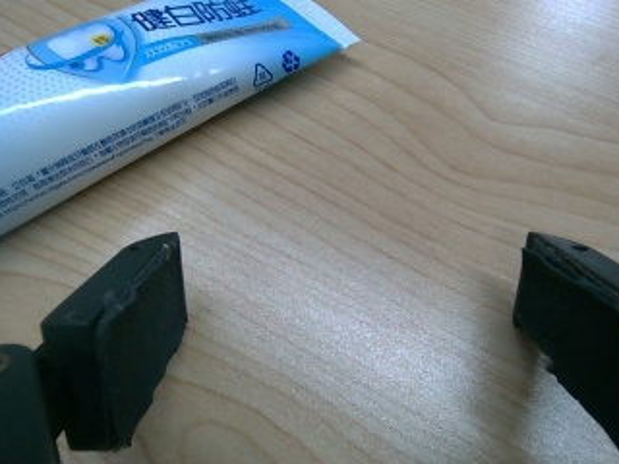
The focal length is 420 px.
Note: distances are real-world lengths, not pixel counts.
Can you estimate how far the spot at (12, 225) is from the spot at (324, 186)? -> 8.3 centimetres or so.
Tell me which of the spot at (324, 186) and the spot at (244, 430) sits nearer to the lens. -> Should be the spot at (244, 430).
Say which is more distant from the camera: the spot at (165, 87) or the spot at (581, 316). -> The spot at (165, 87), by depth.
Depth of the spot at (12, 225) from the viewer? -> Close to 10.8 centimetres.
